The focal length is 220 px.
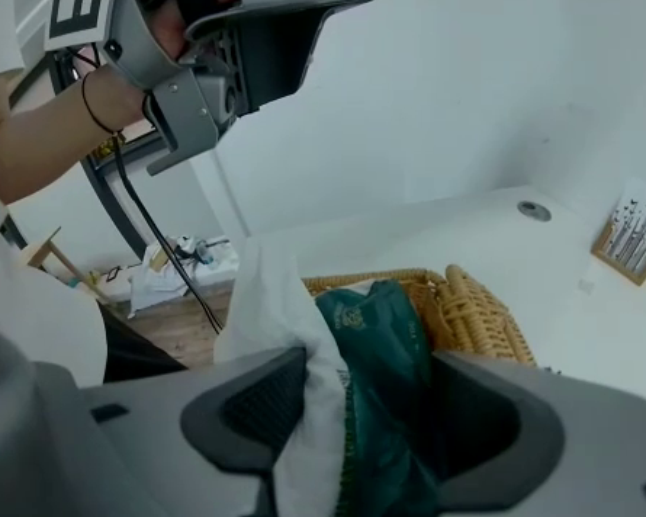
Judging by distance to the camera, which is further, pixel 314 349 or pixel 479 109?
pixel 479 109

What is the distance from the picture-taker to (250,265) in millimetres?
310

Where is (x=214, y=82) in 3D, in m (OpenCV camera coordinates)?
(-0.061, -0.089, 0.092)

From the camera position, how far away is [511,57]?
0.223m

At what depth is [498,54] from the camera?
24.8 cm

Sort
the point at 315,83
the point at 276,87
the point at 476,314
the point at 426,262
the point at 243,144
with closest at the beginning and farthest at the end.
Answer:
the point at 476,314 → the point at 276,87 → the point at 426,262 → the point at 315,83 → the point at 243,144

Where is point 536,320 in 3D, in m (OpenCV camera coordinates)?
(0.210, 0.068, 0.154)

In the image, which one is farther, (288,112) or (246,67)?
(288,112)

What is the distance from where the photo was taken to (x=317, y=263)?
28.8 cm

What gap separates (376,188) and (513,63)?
0.639 metres

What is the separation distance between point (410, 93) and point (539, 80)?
0.460 meters

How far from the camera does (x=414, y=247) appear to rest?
0.267 m

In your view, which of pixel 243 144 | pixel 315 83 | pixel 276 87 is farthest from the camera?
pixel 243 144

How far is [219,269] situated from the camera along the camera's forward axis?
1.085m

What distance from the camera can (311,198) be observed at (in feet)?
2.964

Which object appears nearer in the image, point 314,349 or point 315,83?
point 314,349

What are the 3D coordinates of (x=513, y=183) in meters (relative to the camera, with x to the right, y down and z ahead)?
(0.420, -0.165, 0.358)

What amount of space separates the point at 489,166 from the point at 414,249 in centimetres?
38.3

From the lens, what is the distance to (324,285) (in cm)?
18.6

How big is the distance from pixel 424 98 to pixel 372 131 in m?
0.214

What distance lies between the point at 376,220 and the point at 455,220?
121mm

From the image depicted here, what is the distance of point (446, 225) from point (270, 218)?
0.835 m

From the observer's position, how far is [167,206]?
3.461ft
